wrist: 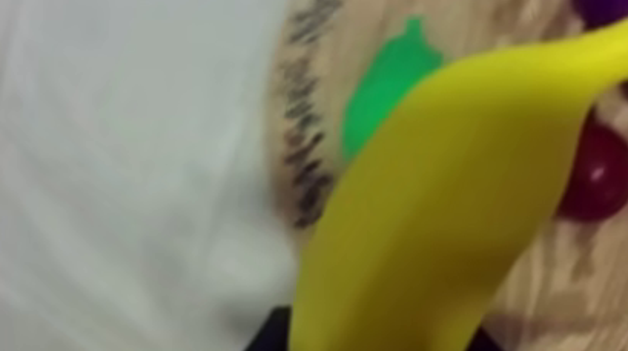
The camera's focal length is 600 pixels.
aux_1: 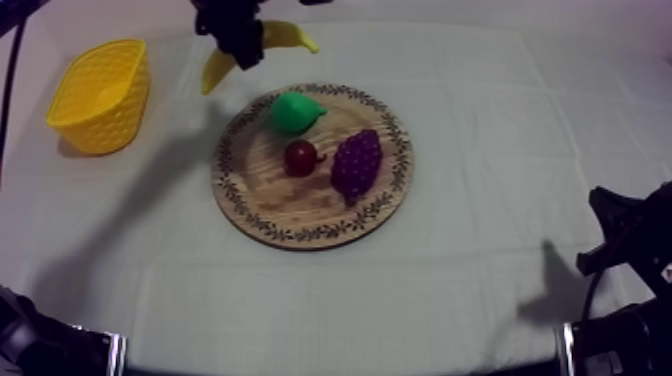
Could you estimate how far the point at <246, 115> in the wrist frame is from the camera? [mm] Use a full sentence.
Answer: The z-distance from the camera to the point at <246, 115> in the wrist frame is 356 millimetres.
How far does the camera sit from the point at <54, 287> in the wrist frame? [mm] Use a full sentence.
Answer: Seen from the camera, the point at <54, 287> in the wrist frame lies at a depth of 425 millimetres.
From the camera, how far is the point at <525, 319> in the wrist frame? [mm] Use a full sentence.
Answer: The point at <525, 319> in the wrist frame sits 313 millimetres from the camera.
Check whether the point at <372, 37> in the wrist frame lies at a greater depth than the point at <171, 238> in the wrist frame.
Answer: no
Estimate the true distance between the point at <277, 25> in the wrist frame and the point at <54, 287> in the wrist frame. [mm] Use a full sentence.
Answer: The 3D distance between the point at <277, 25> in the wrist frame and the point at <54, 287> in the wrist frame comes to 263 millimetres.
